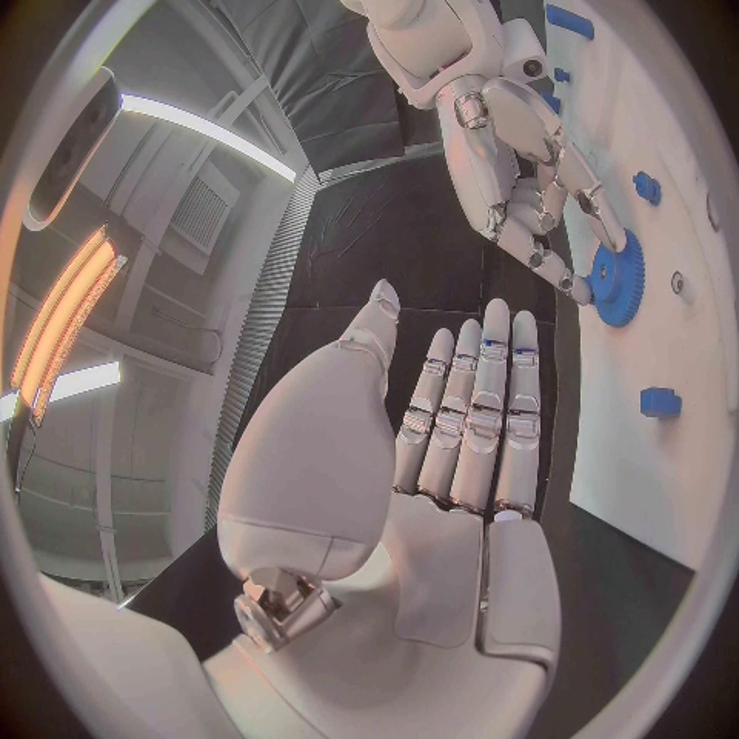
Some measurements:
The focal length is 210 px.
**Question:** i need the depth for the point at (324,305)
Answer in a sentence.
**Answer:** From the look of it, the point at (324,305) is 1.03 m from the camera.

**Question:** I need the actual distance from the point at (284,302) to the point at (382,244), not the on-screen one. Answer in a sentence.
**Answer:** The point at (284,302) and the point at (382,244) are 0.70 m apart.

**Question:** Tell me if the point at (284,302) is farther away than the point at (382,244). Write 1 for yes and 0 for no.
**Answer:** 1

**Question:** Which one is closer to the lens, the point at (257,197) or the point at (287,264), in this image? Answer in a sentence.
**Answer:** In the depth comparison of the point at (257,197) and the point at (287,264), the closer one is the point at (287,264).

**Question:** Which object, the point at (502,270) or the point at (248,388), has more distance to the camera? Answer in a sentence.
**Answer:** From the camera's viewpoint, the farther of the point at (502,270) and the point at (248,388) is the point at (248,388).

